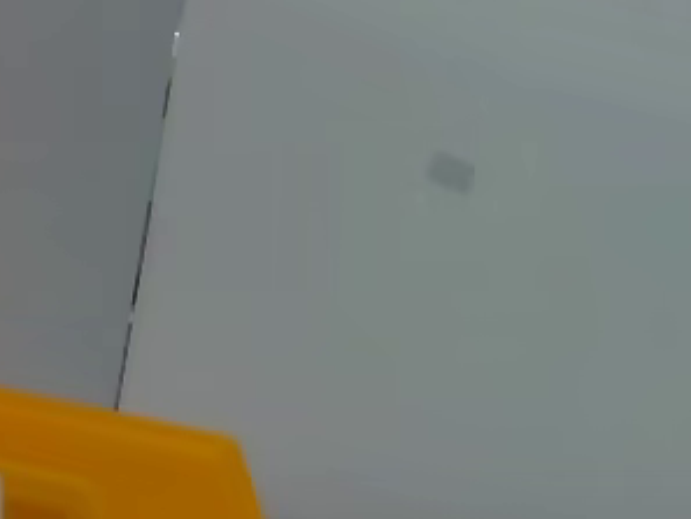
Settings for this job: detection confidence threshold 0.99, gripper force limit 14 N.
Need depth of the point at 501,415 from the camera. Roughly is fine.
37 inches
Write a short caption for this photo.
Blurry wrist-camera view of a plain surface
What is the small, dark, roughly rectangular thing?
A dark grey patch or mark
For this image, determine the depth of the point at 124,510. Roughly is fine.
24 inches
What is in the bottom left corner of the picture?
An orange plastic-looking part
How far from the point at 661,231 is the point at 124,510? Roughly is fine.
18 inches
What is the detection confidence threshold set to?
The detection confidence threshold is set to 0.99.
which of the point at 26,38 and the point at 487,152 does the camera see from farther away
the point at 487,152
